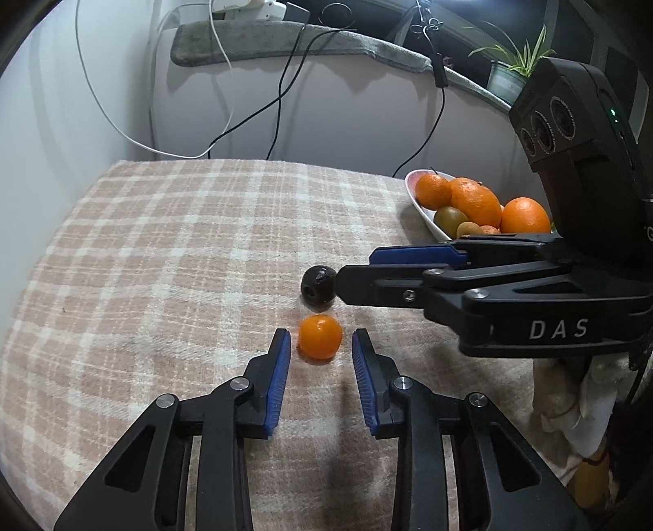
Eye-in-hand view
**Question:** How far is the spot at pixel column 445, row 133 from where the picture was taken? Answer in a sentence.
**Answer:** It's 407 millimeters away.

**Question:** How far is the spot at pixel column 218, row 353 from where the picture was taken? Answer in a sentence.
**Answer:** It's 122 millimeters away.

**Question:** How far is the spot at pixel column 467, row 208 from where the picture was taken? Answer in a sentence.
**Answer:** It's 206 millimeters away.

